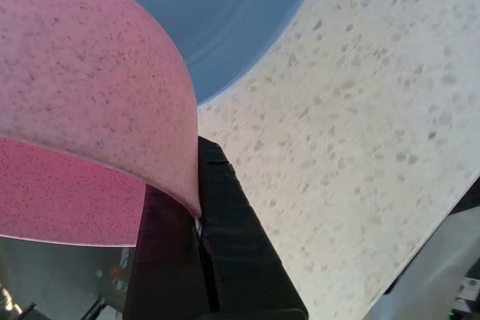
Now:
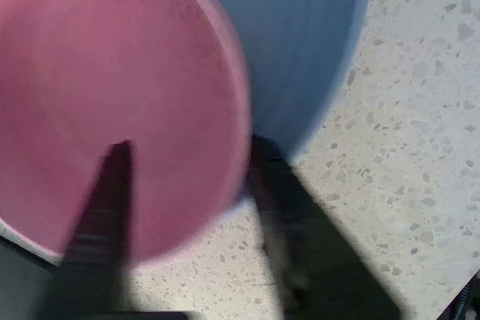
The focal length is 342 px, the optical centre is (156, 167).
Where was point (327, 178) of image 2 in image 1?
[341, 63]
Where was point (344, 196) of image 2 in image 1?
[359, 80]
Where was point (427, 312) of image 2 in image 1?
[442, 198]
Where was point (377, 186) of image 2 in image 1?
[394, 65]
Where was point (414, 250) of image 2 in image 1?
[430, 133]
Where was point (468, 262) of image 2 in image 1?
out of view
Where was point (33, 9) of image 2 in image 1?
out of view
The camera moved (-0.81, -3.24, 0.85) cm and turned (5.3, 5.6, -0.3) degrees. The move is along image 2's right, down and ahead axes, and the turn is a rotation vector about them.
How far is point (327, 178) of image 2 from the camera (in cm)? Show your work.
Same point in image 1: (341, 63)
Lens distortion: small
Without the rotation = (341, 63) rotated by (-5.3, -5.6, 0.3) degrees = (297, 101)
Disparity in y = 101 - 178 = -77 px
Pixels from centre = 101 - 167 = -66 px
Depth = (focal length · move down - pixels from centre · move ahead) / disparity = (342 · (-3.24) - (-66) · 0.85) / (-77) = (-1108.08 - (-56.1)) / (-77) = -1051.98 / (-77) = 13.7 cm
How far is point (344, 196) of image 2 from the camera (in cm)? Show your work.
Same point in image 1: (359, 80)
Lens distortion: small
Without the rotation = (359, 80) rotated by (-5.3, -5.6, 0.3) degrees = (313, 117)
Disparity in y = 117 - 196 = -79 px
Pixels from centre = 117 - 167 = -50 px
Depth = (focal length · move down - pixels from centre · move ahead) / disparity = (342 · (-3.24) - (-50) · 0.85) / (-79) = (-1108.08 - (-42.5)) / (-79) = -1065.58 / (-79) = 13.5 cm
